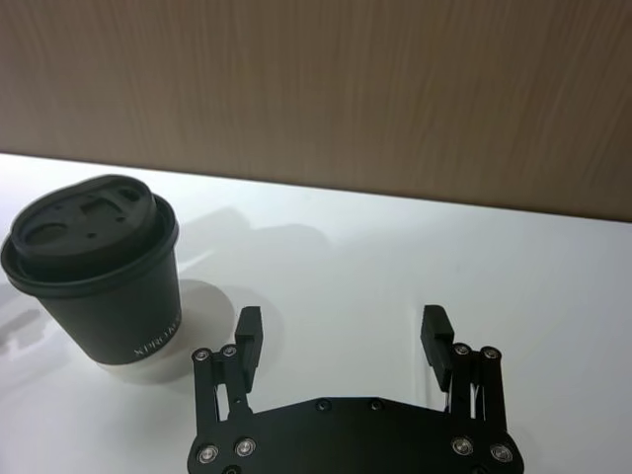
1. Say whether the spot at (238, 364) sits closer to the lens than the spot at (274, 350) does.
Yes.
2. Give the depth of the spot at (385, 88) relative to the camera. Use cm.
36.4 cm.
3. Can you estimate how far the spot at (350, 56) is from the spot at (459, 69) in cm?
9.8 cm.
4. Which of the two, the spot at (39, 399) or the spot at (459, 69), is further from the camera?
The spot at (459, 69).
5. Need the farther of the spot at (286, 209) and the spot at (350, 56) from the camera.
The spot at (286, 209).
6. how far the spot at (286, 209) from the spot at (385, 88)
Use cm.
15.7 cm.
